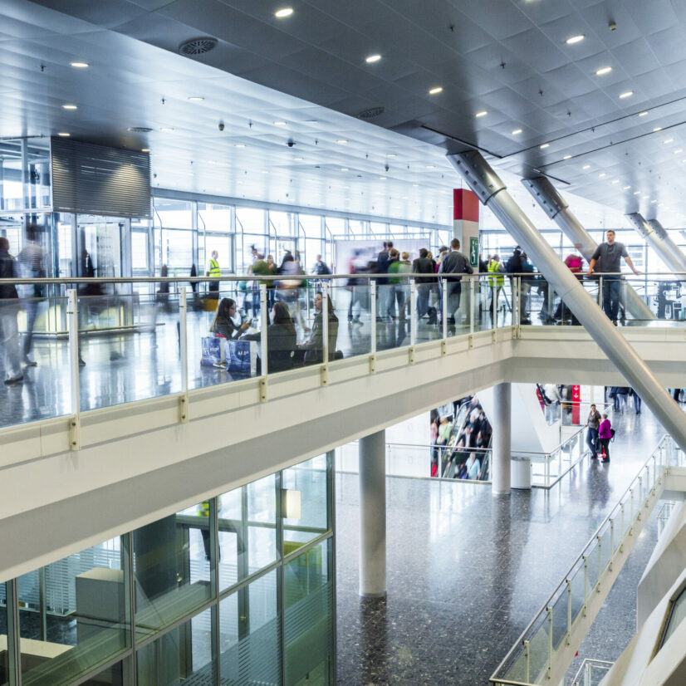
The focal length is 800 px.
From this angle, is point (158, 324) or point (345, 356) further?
point (345, 356)

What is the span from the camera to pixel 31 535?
5.31 metres

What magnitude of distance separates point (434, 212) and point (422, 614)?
25.3m

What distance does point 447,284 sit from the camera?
12.6m

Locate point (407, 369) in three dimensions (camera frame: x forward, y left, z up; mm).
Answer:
(10875, -875, -356)

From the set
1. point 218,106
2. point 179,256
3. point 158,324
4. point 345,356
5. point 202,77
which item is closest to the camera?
point 158,324

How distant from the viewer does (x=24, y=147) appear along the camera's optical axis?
51.1ft

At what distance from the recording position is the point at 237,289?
7270 millimetres

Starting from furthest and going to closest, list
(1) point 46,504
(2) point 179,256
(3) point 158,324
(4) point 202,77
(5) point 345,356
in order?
(2) point 179,256
(4) point 202,77
(5) point 345,356
(3) point 158,324
(1) point 46,504

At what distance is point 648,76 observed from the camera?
13.0 meters

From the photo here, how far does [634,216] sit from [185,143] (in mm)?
24251

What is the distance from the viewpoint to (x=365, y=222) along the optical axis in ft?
130

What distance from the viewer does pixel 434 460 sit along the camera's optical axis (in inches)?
874

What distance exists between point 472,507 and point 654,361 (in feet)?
18.9

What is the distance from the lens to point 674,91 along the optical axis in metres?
14.5

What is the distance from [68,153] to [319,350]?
31.6ft

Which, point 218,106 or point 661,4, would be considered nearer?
point 661,4

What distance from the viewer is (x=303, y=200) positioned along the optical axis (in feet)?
98.0

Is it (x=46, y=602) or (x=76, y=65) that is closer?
(x=46, y=602)

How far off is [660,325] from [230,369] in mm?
10780

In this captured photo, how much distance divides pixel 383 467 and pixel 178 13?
857cm

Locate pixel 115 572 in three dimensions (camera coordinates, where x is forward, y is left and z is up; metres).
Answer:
(7.62, 2.17, -2.19)

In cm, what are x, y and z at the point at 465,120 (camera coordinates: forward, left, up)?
(1402, -215, 389)
